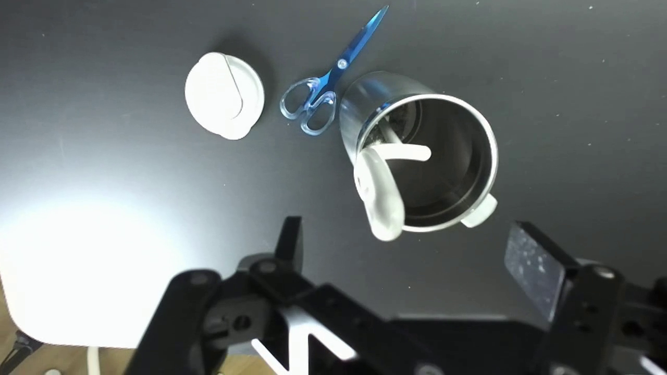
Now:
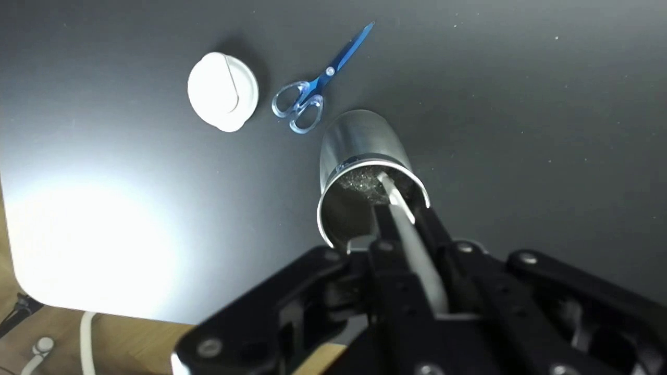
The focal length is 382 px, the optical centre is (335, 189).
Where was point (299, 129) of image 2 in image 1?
[311, 131]
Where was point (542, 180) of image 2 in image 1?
[581, 167]
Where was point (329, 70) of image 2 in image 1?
[341, 62]
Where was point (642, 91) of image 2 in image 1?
out of view
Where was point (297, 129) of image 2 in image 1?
[309, 131]
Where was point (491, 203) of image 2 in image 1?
[526, 196]
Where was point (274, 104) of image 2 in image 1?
[282, 105]
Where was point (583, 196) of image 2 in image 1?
[626, 180]
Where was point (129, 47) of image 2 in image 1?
[117, 54]
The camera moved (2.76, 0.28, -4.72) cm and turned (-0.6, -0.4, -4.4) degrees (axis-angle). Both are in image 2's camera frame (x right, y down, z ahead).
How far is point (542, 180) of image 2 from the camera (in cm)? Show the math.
Match in image 1: (581, 167)
Lens distortion: small
Corrected for the turn = (581, 167) rotated by (0.6, 0.4, 4.4) degrees = (586, 182)
Parallax in x = 586 - 542 = 44 px
Pixels from centre = 586 - 335 = 251 px
Depth = (focal length * move right - pixels from centre * move ahead) / parallax = (382 * 2.76 - 251 * (-4.72)) / 44 = (1054.32 - (-1184.72)) / 44 = 2239.04 / 44 = 50.9 cm
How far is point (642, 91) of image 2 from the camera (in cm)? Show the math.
Match in image 1: out of view, so can't triangulate
Depth by eye ~ 47.5 cm
